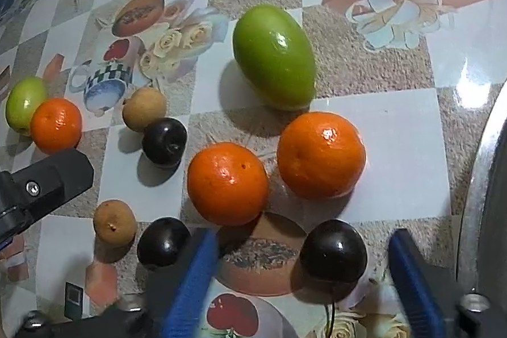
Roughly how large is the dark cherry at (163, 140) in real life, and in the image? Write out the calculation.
Physical span ≈ 2.6 cm
Opposite edges: (158, 167), (168, 117)
Span in the image = sqrt((168 - 158)^2 + (167 - 117)^2) = 51 px
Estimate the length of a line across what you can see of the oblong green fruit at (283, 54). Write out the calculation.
Physical span ≈ 3.4 cm
Opposite edges: (245, 76), (308, 40)
Span in the image = sqrt((308 - 245)^2 + (76 - 40)^2) = 73 px
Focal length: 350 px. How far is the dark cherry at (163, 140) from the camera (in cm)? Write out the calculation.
Depth = focal length * physical span / span in the image = 350 * 2.6 / 51 = 17.8 cm
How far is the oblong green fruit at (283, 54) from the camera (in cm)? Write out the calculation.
Depth = focal length * physical span / span in the image = 350 * 3.4 / 73 = 16.3 cm
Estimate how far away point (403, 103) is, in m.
0.162
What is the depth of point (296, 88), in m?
0.156
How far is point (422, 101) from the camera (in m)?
0.159
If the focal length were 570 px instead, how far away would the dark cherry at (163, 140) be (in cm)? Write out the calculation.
Depth = focal length * physical span / span in the image = 570 * 2.6 / 51 = 29.1 cm
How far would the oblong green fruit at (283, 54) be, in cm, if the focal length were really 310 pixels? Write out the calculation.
Depth = focal length * physical span / span in the image = 310 * 3.4 / 73 = 14.4 cm
